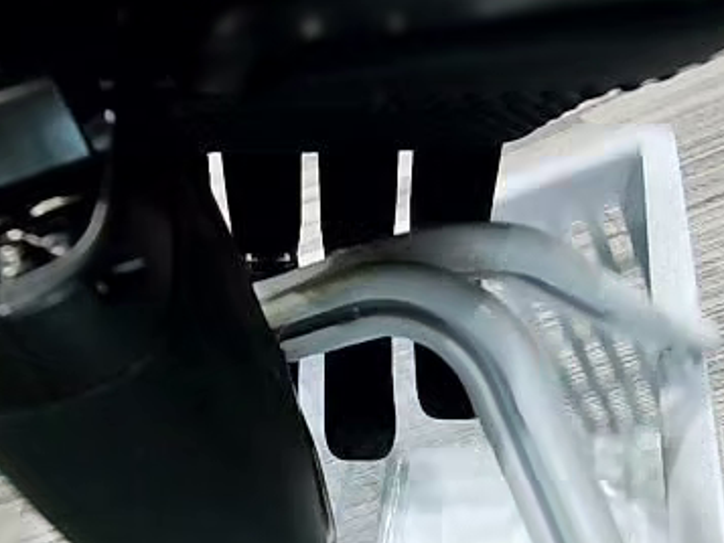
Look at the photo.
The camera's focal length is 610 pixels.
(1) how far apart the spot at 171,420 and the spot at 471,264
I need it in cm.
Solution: about 5.7 cm
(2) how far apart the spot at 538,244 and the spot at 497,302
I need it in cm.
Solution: about 1.3 cm
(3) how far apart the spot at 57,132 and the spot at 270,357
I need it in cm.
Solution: about 3.3 cm
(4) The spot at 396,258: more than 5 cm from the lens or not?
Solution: yes
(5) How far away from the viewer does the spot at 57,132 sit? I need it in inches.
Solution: about 2.3 in
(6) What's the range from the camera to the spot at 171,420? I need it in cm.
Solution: about 6.2 cm
